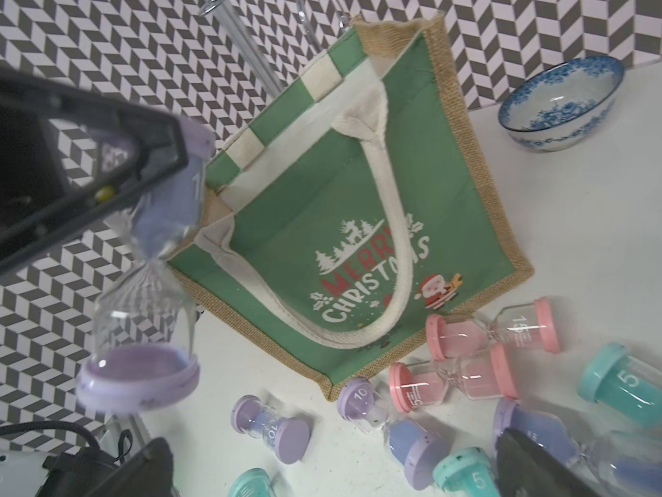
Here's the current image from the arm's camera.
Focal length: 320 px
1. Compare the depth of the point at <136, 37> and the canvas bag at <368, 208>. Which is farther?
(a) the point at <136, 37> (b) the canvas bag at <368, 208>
a
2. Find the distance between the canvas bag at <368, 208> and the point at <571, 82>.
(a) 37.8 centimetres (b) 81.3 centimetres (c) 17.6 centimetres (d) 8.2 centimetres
a
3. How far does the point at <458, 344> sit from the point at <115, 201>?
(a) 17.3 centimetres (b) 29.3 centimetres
b
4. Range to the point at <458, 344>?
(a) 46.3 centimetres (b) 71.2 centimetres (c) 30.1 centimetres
c
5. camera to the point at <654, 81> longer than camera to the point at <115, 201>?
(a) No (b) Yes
b
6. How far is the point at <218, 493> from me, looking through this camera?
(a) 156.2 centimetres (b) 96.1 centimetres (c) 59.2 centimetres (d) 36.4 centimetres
d
